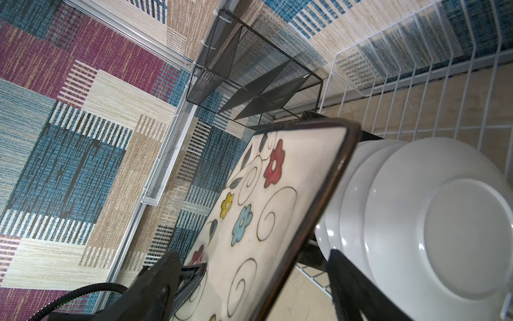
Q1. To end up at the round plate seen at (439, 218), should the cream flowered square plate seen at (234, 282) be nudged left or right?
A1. right

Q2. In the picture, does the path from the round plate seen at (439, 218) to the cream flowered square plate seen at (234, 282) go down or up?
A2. down

